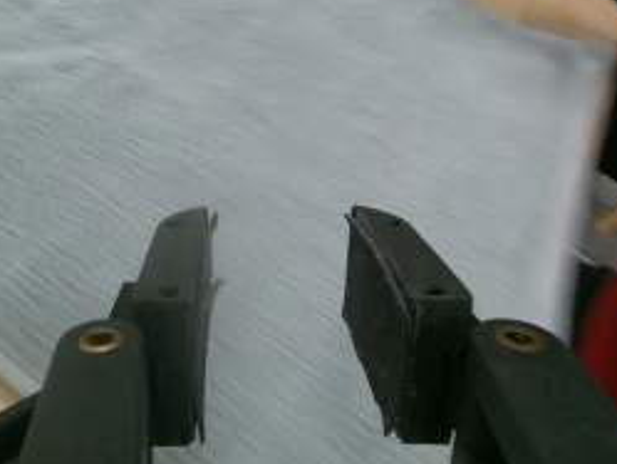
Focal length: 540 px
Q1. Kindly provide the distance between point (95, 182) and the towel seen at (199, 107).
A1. ~62 mm

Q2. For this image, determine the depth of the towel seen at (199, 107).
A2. Close to 218 mm.

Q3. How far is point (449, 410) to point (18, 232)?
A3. Straight line: 132 mm.

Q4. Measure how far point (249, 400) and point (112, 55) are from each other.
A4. My estimate is 153 mm.

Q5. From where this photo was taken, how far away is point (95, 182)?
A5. Depth: 175 mm.

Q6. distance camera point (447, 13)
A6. It's 371 mm away.

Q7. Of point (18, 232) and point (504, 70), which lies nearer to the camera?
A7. I'd say point (18, 232).

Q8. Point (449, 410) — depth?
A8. Estimated at 81 mm.

